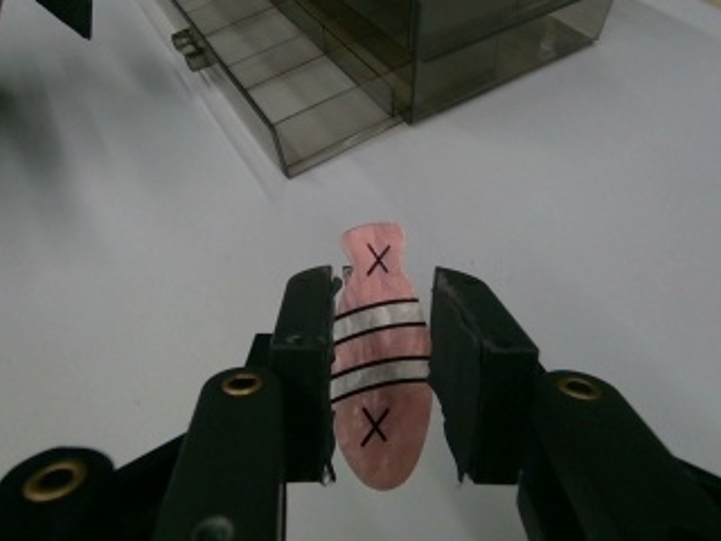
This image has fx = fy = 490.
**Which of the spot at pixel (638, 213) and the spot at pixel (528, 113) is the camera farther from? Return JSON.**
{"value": "spot at pixel (528, 113)"}

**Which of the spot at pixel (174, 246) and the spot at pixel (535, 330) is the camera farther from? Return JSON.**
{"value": "spot at pixel (174, 246)"}

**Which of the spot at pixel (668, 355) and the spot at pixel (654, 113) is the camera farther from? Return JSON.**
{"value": "spot at pixel (654, 113)"}

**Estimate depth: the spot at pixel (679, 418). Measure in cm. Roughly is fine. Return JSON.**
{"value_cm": 16}

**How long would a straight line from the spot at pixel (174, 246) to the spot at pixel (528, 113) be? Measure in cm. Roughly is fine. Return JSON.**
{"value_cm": 19}

